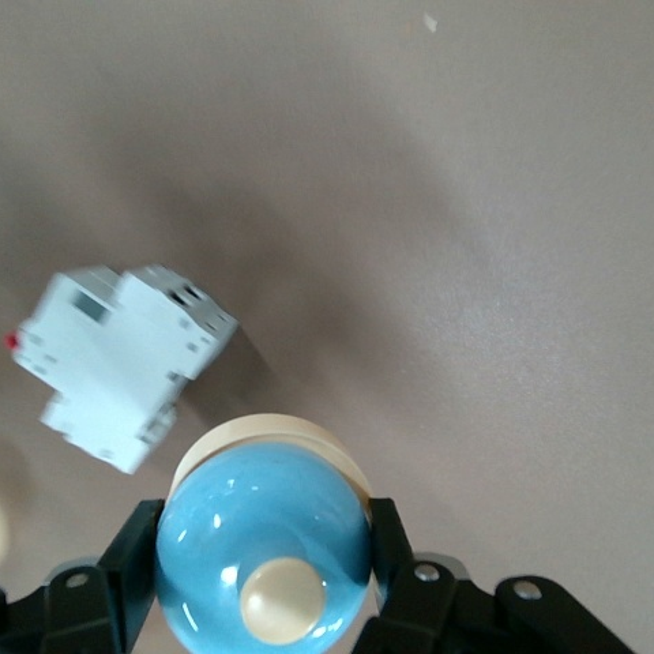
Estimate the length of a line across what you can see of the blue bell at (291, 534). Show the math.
True size ~ 5.5 cm
Endpoints: (158, 534), (371, 534)
Size in the image = 371 - 158 = 213 px
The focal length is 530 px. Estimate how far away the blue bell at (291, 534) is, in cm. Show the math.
Depth = focal length * true size / size in the image = 530 * 5.5 / 213 = 13.7 cm
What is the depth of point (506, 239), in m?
0.213
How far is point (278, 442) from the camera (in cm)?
14.6
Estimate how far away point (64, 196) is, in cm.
23.3
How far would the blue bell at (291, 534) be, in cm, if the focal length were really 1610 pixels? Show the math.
Depth = focal length * true size / size in the image = 1610 * 5.5 / 213 = 41.6 cm
